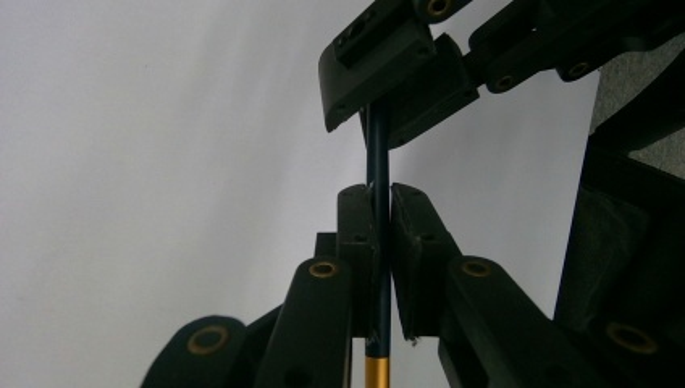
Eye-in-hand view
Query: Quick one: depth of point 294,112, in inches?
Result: ~8.1 inches.
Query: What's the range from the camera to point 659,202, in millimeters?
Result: ~322 millimeters.
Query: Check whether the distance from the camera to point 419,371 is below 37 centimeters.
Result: Yes.
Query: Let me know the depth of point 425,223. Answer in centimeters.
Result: ~8.2 centimeters.
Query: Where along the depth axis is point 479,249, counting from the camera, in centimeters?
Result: ~19.8 centimeters.
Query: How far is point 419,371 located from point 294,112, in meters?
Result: ~0.160 meters.
